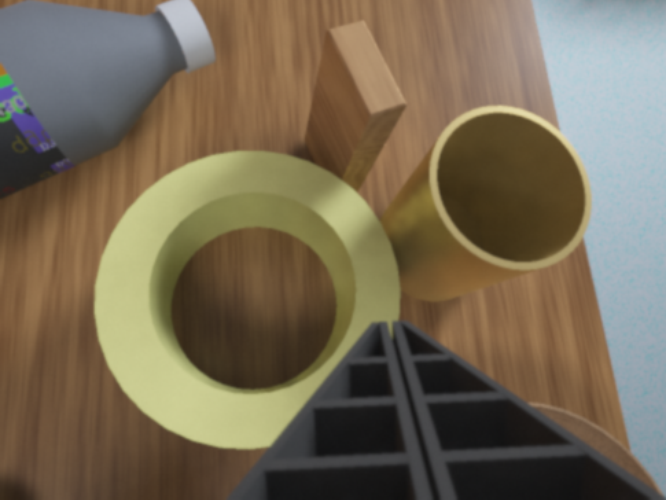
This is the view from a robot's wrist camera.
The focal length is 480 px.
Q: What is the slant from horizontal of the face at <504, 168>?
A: 89 deg
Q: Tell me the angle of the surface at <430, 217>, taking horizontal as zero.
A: 90 deg
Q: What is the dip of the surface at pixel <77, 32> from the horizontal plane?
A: 27 deg
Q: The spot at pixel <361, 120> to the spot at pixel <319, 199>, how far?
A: 0.038 meters
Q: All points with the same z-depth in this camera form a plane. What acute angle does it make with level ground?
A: 16 deg
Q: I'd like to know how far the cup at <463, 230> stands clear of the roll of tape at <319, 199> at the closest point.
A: 0.007 meters
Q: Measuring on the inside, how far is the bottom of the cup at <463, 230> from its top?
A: 0.081 meters
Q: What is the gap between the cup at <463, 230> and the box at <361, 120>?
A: 0.016 meters
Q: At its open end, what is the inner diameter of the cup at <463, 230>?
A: 0.056 meters
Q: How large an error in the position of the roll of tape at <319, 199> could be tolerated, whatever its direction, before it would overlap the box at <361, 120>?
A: 0.009 meters
